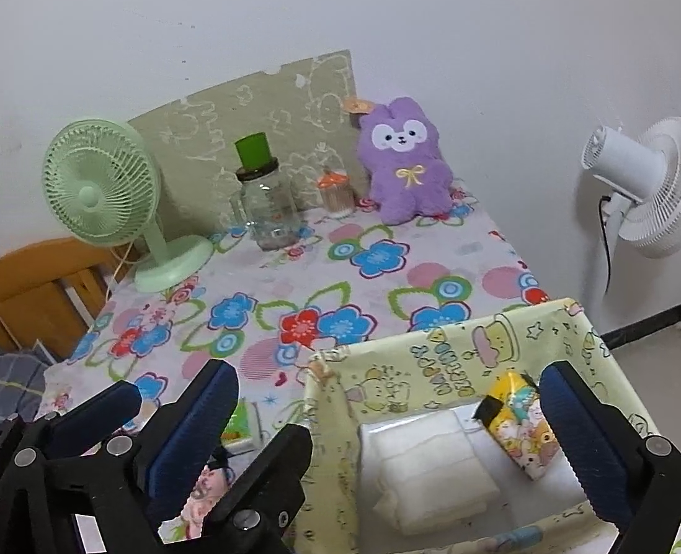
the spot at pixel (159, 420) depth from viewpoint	9 cm
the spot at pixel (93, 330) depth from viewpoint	58 cm
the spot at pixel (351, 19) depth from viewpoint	56 cm
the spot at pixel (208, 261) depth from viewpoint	67 cm
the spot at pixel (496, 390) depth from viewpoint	25 cm
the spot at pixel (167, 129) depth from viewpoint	66 cm
